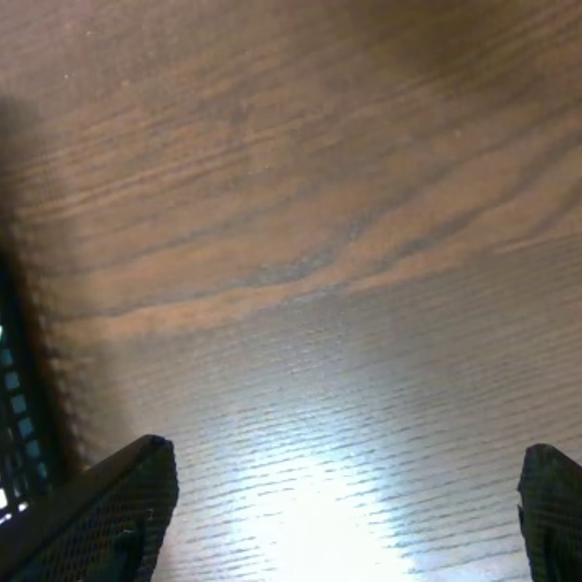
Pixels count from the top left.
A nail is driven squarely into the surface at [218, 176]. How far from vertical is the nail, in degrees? 0
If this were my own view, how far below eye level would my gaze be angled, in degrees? 76
